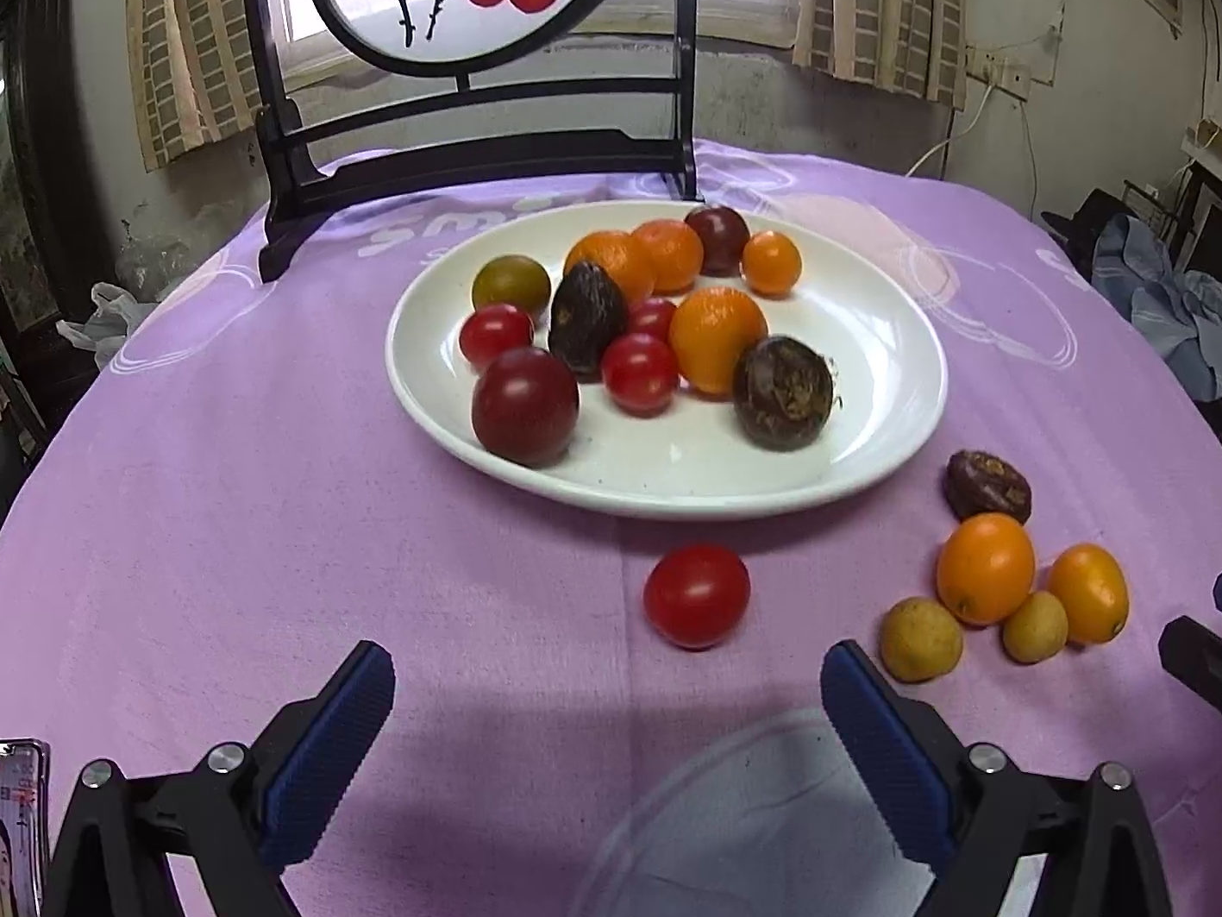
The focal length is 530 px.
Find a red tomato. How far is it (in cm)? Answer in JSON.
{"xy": [698, 594], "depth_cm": 14.4}
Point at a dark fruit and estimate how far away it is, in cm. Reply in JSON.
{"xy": [987, 485], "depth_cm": 17.2}
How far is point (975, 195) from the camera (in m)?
0.43
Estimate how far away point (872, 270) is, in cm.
25.1
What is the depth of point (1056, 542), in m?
0.17
